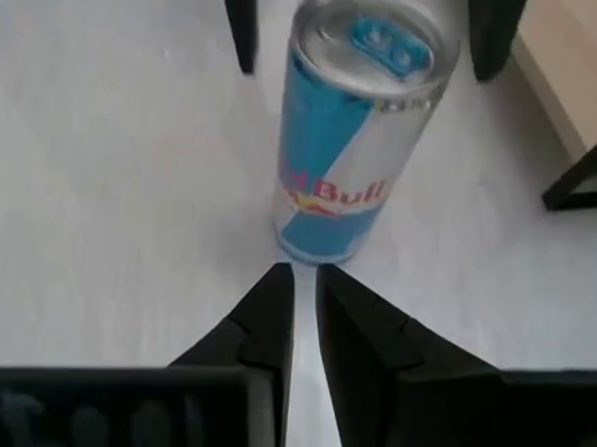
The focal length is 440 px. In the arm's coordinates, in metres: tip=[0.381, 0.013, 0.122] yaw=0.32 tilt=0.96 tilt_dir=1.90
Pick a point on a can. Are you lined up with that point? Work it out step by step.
Can: pixel (374, 51)
Spot straight below the gripper: (290, 386)
Error right in the image ~ 0.022 m
Error up in the image ~ 0.063 m
Image right, in the arm's axes = (cos(yaw), sin(yaw)) = (cos(0.32), sin(0.32)) = (0.949, 0.315)
Image up, in the arm's axes = (-sin(yaw), cos(yaw)) = (-0.315, 0.949)
Move = error right * image right + error up * image up = 0.022 * (0.949, 0.315) + 0.063 * (-0.315, 0.949) = (0.001, 0.067) m
Target = tip + move = (0.381, 0.013) + (0.001, 0.067) = (0.382, 0.080) m
Length of the move = sqrt(0.001**2 + 0.067**2) = 0.067 m
Lined up (within 0.02 m)? 0.067 >= 0.02, so no
